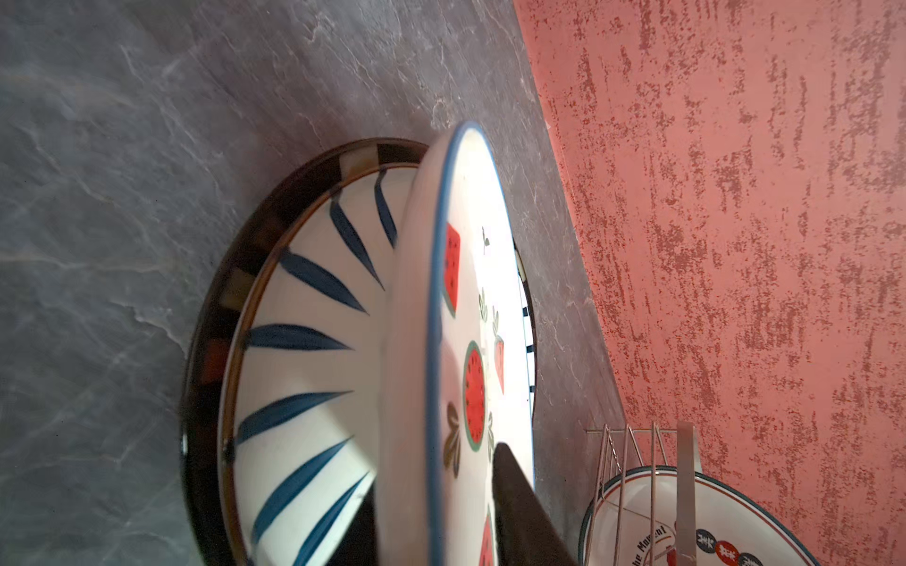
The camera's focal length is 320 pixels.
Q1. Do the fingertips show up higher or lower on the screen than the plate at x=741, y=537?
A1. higher

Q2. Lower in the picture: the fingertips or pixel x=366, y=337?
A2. the fingertips

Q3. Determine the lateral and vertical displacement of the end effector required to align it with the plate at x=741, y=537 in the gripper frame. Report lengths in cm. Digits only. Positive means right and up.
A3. [28, -26]

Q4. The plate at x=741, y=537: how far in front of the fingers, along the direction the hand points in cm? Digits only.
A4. 11

